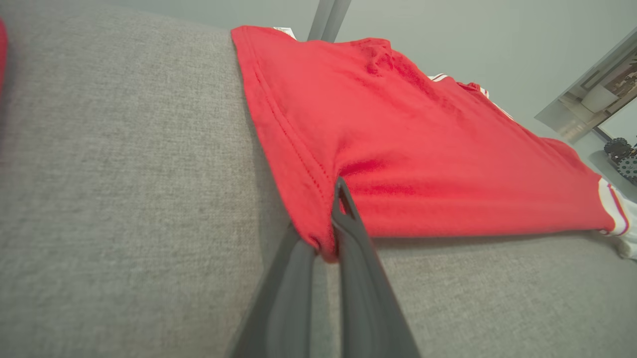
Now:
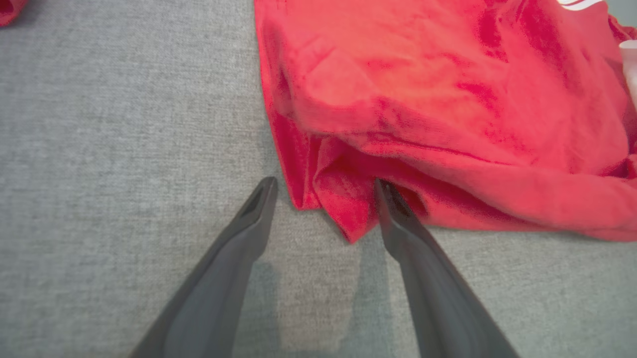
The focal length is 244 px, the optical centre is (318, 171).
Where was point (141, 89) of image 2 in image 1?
[118, 301]
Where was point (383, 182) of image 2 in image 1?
moved
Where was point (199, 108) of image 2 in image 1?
[197, 315]
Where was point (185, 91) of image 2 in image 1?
[179, 293]
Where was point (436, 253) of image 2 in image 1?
on the gripper
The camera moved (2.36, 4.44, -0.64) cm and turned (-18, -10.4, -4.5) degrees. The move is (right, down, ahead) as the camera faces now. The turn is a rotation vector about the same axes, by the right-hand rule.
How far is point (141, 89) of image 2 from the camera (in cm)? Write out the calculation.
In image 1: (118, 301)
Lens distortion: too large to triangulate
Estimated depth ≈ 9.9 cm
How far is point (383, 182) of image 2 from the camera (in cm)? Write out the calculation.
In image 1: it moved, so can't triangulate
Estimated depth ≈ 9.9 cm
